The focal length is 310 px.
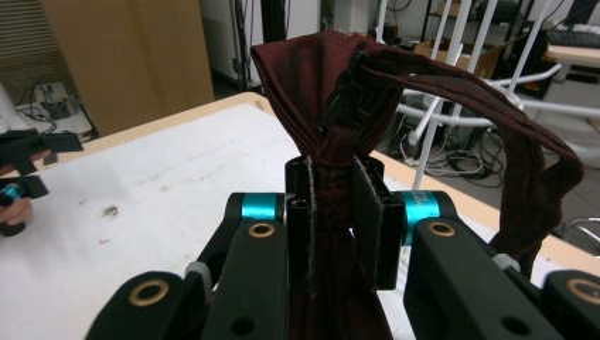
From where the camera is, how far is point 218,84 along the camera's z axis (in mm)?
2498

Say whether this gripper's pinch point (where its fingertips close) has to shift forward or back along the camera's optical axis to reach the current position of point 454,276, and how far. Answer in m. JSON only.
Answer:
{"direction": "back", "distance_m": 0.059}

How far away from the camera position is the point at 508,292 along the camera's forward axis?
50mm

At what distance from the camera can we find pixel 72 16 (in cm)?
148.4

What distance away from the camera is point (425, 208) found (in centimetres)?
7.9

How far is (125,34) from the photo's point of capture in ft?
5.356

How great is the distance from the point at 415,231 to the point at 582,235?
5.663 ft

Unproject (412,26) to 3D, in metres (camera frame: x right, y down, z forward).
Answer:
(1.179, -1.497, 3.194)

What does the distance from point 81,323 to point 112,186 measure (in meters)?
0.219

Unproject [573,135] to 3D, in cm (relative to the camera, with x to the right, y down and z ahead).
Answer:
(171.5, -21.5, 190.9)

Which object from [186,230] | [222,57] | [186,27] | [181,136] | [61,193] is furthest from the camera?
[222,57]

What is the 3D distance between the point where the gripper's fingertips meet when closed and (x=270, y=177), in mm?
359

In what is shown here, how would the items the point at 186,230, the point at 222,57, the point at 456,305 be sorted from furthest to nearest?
the point at 222,57 > the point at 186,230 > the point at 456,305

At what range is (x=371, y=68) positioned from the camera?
0.096 metres

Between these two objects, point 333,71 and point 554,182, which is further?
point 333,71

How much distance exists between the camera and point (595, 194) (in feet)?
4.984

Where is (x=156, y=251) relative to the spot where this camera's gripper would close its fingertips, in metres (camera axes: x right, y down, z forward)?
(-0.174, 0.088, 0.242)

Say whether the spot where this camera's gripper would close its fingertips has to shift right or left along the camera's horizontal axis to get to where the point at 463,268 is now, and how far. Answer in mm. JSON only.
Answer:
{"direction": "right", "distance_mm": 21}

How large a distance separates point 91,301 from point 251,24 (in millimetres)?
1556

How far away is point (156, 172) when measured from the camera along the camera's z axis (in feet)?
1.581

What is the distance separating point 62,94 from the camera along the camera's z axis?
1.936 meters

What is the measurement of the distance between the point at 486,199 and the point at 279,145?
1.340 m

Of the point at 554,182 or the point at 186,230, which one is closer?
the point at 554,182

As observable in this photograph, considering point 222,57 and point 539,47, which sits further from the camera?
point 222,57

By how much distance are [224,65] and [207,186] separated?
2.136m

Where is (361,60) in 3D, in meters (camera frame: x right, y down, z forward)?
(0.019, -0.034, 0.095)
